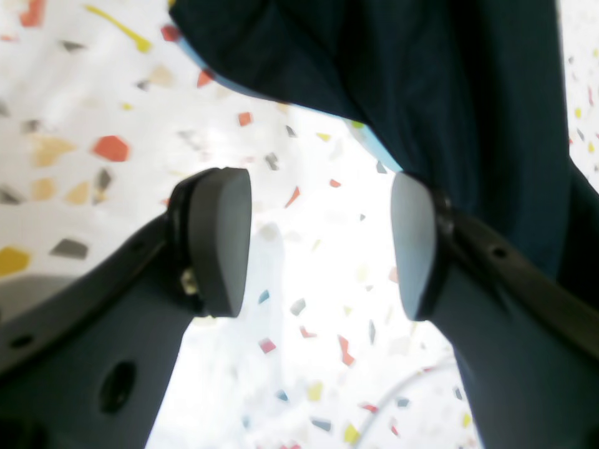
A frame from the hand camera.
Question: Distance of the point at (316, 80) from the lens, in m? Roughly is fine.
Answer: I'd say 0.19 m.

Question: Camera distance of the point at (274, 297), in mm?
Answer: About 179 mm from the camera.

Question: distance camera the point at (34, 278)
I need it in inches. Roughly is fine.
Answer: 6 in from the camera.

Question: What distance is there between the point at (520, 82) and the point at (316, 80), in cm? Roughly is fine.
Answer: That's roughly 16 cm.

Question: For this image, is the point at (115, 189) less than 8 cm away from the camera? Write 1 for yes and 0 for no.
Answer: 0

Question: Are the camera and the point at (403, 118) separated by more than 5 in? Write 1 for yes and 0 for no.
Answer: 1

